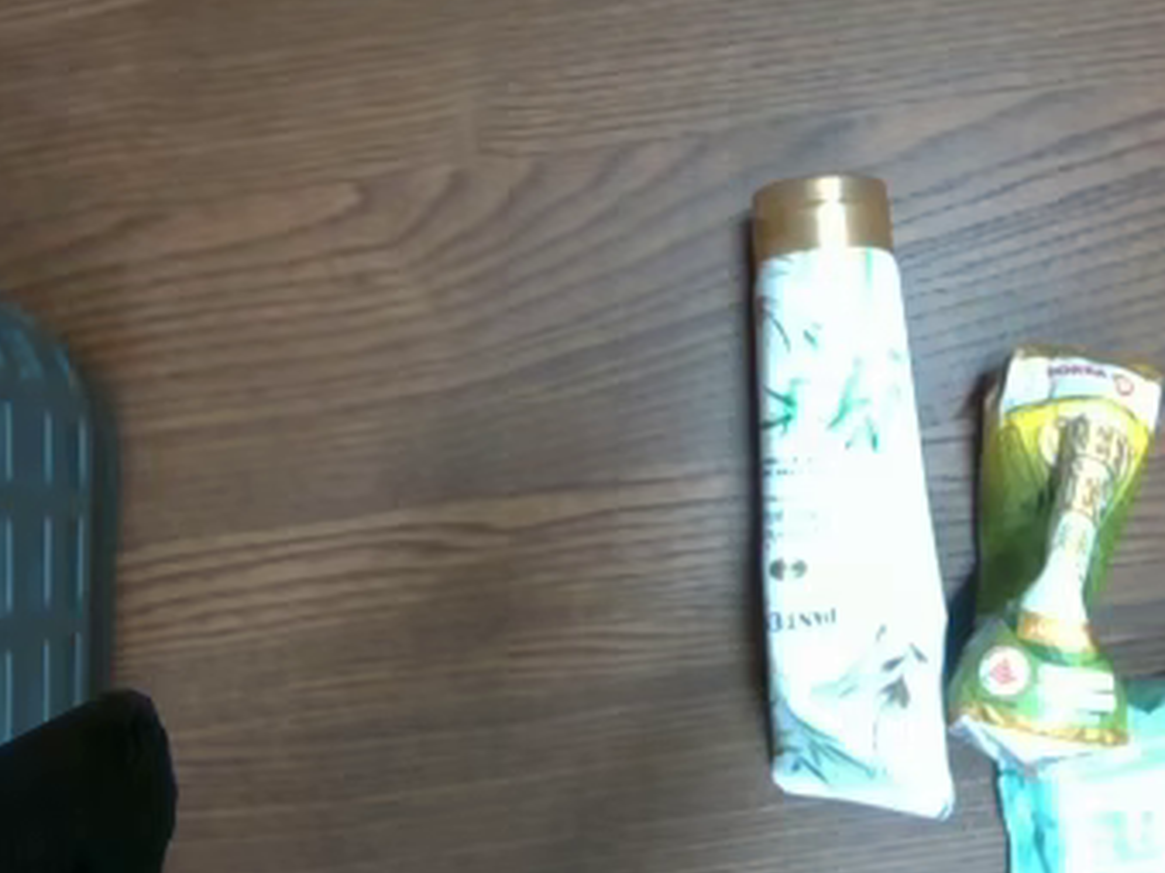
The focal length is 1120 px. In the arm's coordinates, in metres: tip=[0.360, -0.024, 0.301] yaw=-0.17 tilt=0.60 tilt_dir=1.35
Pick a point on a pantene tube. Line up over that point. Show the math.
Pantene tube: pixel (847, 534)
Going straight down, the gripper lands at: (700, 578)
Offset right in the image ~ 0.047 m
Offset up in the image ~ 0.017 m
Image right, in the arm's axes = (cos(yaw), sin(yaw)) = (cos(-0.17), sin(-0.17)) = (0.986, -0.169)
Image up, in the arm's axes = (-sin(yaw), cos(yaw)) = (0.169, 0.986)
Move = offset right * image right + offset up * image up = 0.047 * (0.986, -0.169) + 0.017 * (0.169, 0.986) = (0.049, 0.009) m
Goal = tip + move = (0.360, -0.024) + (0.049, 0.009) = (0.409, -0.015) m
Distance to move = sqrt(0.049**2 + 0.009**2) = 0.050 m
Already lined up (within 0.02 m)? 0.050 >= 0.02, so no
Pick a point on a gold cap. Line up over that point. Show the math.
Gold cap: pixel (816, 214)
Going straight down, the gripper lands at: (700, 578)
Offset right in the image ~ 0.038 m
Offset up in the image ~ 0.123 m
Image right, in the arm's axes = (cos(yaw), sin(yaw)) = (cos(-0.17), sin(-0.17)) = (0.986, -0.169)
Image up, in the arm's axes = (-sin(yaw), cos(yaw)) = (0.169, 0.986)
Move = offset right * image right + offset up * image up = 0.038 * (0.986, -0.169) + 0.123 * (0.169, 0.986) = (0.058, 0.115) m
Goal = tip + move = (0.360, -0.024) + (0.058, 0.115) = (0.418, 0.091) m
Distance to move = sqrt(0.058**2 + 0.115**2) = 0.129 m
Already lined up (within 0.02 m)? 0.129 >= 0.02, so no
